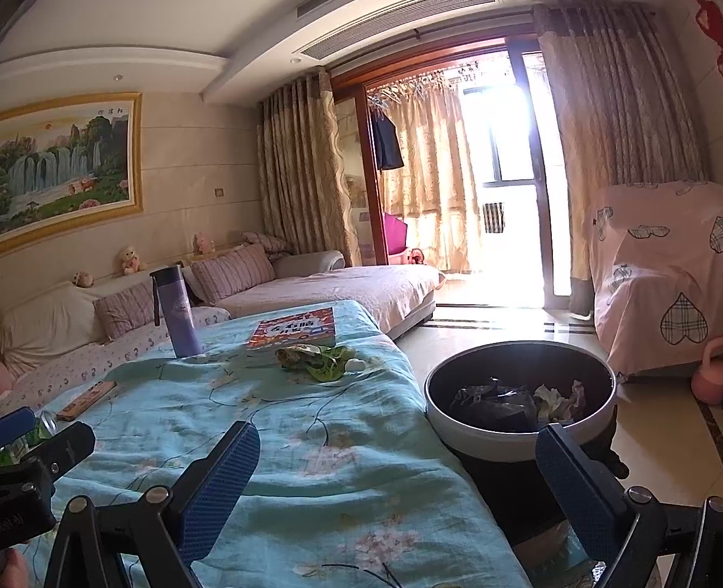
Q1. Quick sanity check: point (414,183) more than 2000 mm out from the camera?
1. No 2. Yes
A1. 2

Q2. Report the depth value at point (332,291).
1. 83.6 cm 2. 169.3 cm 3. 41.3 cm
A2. 2

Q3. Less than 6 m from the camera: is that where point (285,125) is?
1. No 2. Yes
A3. 2

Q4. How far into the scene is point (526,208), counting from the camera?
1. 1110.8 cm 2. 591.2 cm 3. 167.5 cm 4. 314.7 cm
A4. 4

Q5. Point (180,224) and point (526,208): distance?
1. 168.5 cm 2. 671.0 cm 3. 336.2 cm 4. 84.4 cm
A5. 3

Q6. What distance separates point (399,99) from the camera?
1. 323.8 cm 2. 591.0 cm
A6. 1

